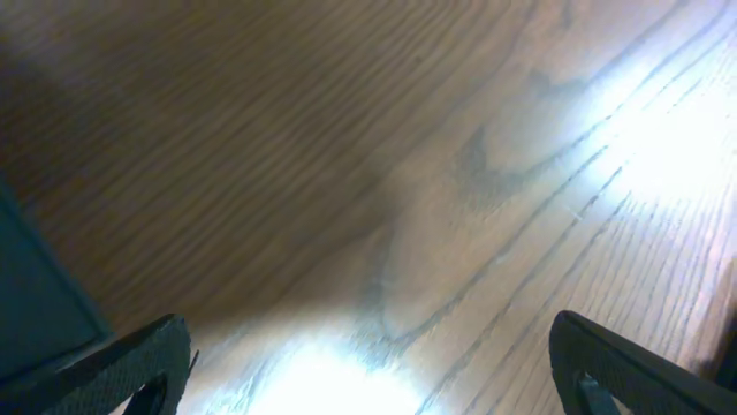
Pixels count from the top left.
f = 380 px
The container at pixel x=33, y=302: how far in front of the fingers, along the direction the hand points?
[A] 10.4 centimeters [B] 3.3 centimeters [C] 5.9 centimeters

B

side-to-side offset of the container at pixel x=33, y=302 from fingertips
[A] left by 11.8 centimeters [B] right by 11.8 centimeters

A

